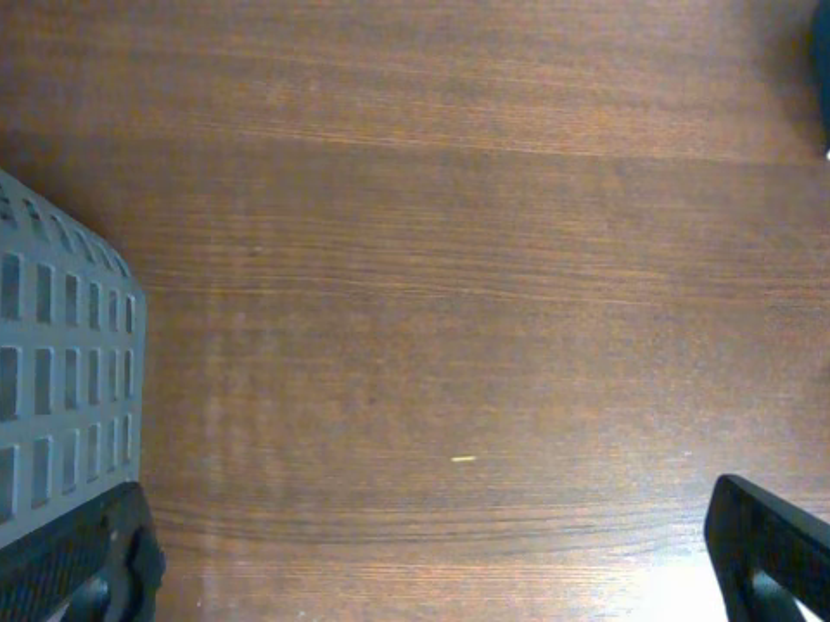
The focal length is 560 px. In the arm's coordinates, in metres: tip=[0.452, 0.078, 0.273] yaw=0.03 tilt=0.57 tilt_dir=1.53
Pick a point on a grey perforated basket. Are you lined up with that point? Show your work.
Grey perforated basket: at (11, 296)
Spot straight below the gripper: (414, 410)
Error right in the image ≈ -0.149 m
Error up in the image ≈ 0.050 m
Image right, in the arm's axes = (cos(yaw), sin(yaw)) = (cos(0.03), sin(0.03)) = (1.000, 0.030)
Image up, in the arm's axes = (-sin(yaw), cos(yaw)) = (-0.030, 1.000)
Move = error right · image right + error up · image up = -0.149 · (1.000, 0.030) + 0.050 · (-0.030, 1.000) = (-0.150, 0.046) m
Target = tip + move = (0.452, 0.078) + (-0.150, 0.046) = (0.302, 0.124) m
Length of the move = √((-0.150)² + 0.046²) = 0.157 m
Lined up (within 0.02 m)? 0.157 ≥ 0.02, so no
